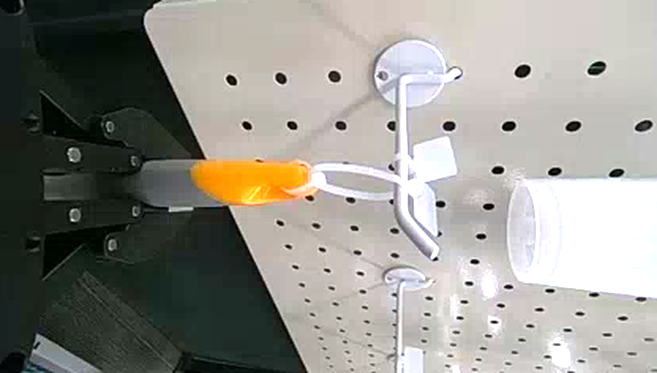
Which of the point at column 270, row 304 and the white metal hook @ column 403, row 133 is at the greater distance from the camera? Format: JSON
{"result": "point at column 270, row 304"}
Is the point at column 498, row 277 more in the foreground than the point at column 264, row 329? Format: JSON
{"result": true}
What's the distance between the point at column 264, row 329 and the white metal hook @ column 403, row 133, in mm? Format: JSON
{"result_mm": 414}
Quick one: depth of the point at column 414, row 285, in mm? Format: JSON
{"result_mm": 276}
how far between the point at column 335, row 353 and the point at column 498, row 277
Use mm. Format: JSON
{"result_mm": 246}
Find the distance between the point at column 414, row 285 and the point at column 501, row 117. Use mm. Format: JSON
{"result_mm": 157}
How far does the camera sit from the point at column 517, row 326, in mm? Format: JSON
{"result_mm": 297}
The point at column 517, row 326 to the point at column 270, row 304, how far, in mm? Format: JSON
{"result_mm": 259}
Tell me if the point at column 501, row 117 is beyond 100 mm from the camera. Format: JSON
{"result": true}
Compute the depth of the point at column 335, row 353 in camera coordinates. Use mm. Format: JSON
{"result_mm": 421}
